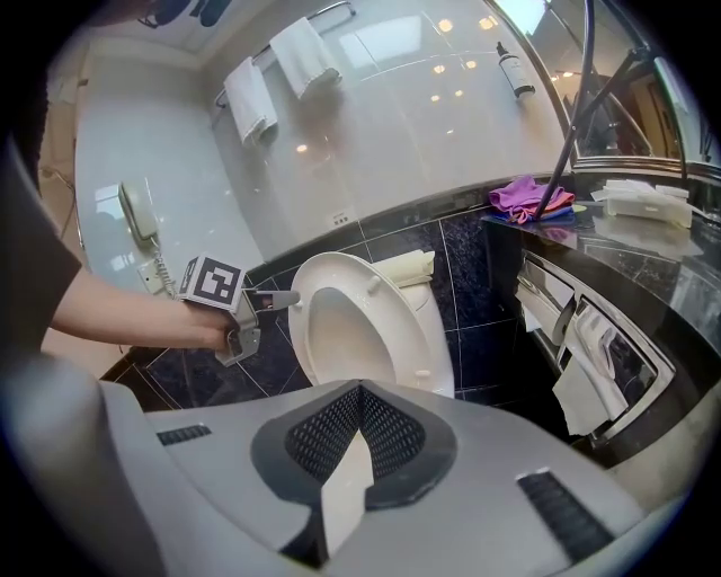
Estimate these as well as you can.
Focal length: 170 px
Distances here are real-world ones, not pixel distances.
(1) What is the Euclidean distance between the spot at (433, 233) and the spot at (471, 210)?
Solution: about 0.128 metres
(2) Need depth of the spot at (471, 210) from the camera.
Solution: about 0.394 metres
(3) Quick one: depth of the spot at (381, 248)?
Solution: about 0.521 metres
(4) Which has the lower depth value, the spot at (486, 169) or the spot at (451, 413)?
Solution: the spot at (451, 413)
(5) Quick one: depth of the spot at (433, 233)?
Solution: about 0.458 metres
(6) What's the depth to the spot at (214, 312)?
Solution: about 0.187 metres
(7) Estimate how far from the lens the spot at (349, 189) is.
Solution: about 0.458 metres
